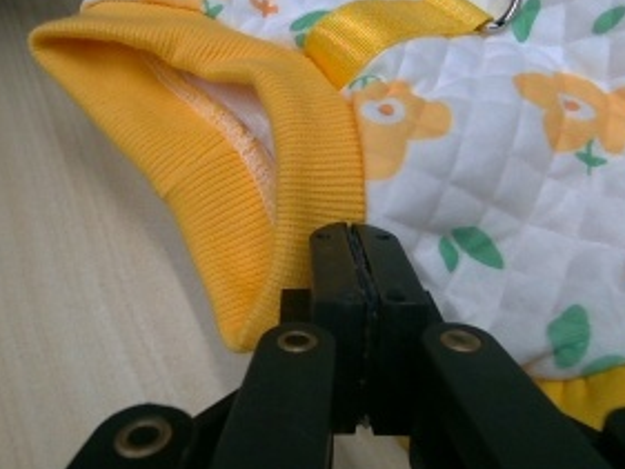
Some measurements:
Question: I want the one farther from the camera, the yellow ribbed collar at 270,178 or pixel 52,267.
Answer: pixel 52,267

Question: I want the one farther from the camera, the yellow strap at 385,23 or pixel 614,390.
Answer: yellow strap at 385,23

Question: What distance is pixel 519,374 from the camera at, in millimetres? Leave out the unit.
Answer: 61

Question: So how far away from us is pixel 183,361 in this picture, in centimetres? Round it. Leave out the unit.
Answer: 12

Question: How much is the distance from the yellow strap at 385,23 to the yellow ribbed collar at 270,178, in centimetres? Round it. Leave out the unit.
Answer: 5

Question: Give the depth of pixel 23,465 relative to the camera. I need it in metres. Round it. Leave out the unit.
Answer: 0.12

